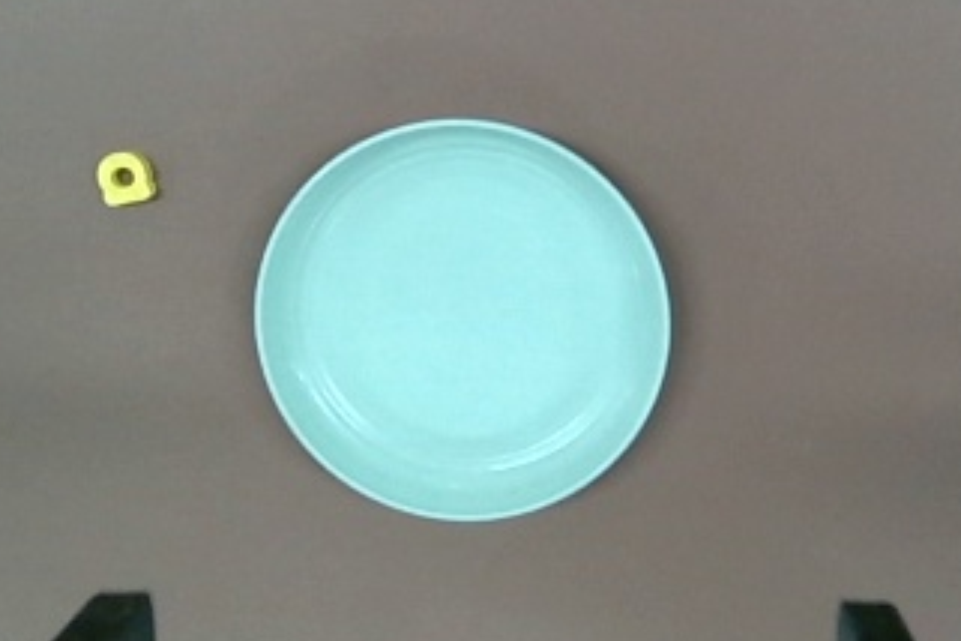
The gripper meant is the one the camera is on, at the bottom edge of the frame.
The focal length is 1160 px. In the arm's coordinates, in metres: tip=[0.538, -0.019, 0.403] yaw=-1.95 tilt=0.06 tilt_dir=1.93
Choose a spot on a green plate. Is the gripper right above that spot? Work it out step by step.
Green plate: pixel (468, 319)
Going straight down, the gripper lands at: (588, 201)
Offset right in the image ≈ -0.061 m
Offset up in the image ≈ -0.059 m
Image right, in the arm's axes = (cos(yaw), sin(yaw)) = (cos(-1.95), sin(-1.95)) = (-0.370, -0.929)
Image up, in the arm's axes = (-sin(yaw), cos(yaw)) = (0.929, -0.370)
Move = offset right * image right + offset up * image up = -0.061 * (-0.370, -0.929) + (-0.059) * (0.929, -0.370) = (-0.032, 0.078) m
New position = tip + move = (0.538, -0.019) + (-0.032, 0.078) = (0.506, 0.059) m
Length of the move = sqrt((-0.032)^2 + 0.078^2) = 0.084 m
Lined up (within 0.02 m)? 0.084 >= 0.02, so no
